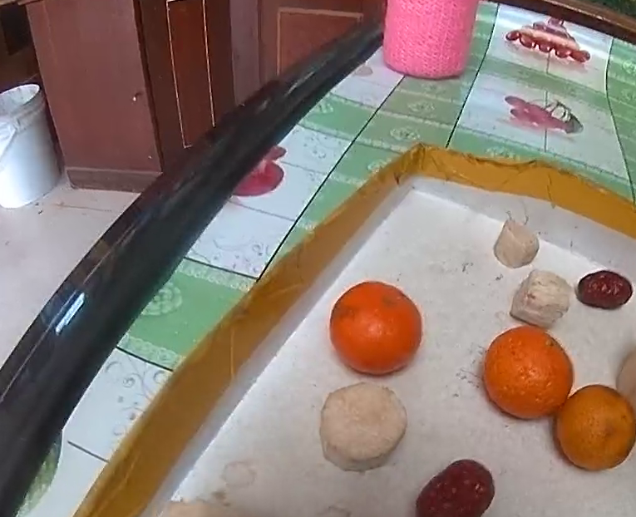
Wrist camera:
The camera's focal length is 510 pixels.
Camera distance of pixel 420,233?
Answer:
260 mm.
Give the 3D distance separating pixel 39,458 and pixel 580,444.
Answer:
201 mm.
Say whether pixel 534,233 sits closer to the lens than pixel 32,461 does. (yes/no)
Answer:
No.
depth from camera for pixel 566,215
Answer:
247 mm.
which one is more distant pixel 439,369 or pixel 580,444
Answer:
Pixel 439,369.
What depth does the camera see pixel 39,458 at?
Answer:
163 mm.
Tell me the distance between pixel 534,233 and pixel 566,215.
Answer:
22 mm.
